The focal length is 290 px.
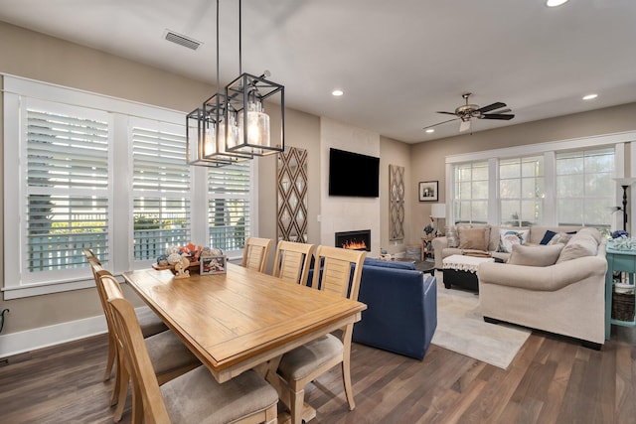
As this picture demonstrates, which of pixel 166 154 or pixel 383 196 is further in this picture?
pixel 383 196

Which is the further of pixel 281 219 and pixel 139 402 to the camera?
pixel 281 219

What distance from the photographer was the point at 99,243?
2.93 meters

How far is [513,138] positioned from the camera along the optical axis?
218 inches

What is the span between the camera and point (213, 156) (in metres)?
1.95

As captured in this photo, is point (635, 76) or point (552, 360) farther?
point (635, 76)

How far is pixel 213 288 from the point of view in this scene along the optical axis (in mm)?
1869

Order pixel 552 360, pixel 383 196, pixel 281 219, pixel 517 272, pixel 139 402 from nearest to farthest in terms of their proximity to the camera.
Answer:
pixel 139 402 → pixel 552 360 → pixel 517 272 → pixel 281 219 → pixel 383 196

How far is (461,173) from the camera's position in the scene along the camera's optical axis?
648cm

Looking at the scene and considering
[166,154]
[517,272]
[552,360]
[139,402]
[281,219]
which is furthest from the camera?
[281,219]

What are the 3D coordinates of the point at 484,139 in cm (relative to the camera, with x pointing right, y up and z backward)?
(346, 151, -593)

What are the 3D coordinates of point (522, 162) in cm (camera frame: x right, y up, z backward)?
(404, 98, -564)

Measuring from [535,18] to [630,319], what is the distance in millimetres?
2827

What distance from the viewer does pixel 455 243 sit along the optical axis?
18.1 feet

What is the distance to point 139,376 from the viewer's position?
3.13 ft

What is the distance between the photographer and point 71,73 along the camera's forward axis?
2.76m

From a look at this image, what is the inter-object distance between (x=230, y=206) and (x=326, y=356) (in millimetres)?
2771

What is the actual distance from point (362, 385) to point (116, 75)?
3.74 meters

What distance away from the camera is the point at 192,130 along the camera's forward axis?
11.4 ft

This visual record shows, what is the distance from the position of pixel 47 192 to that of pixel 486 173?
7.02m

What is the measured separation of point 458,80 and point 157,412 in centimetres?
424

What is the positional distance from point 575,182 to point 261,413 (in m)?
6.34

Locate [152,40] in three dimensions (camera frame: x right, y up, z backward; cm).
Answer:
(-157, 164, -271)
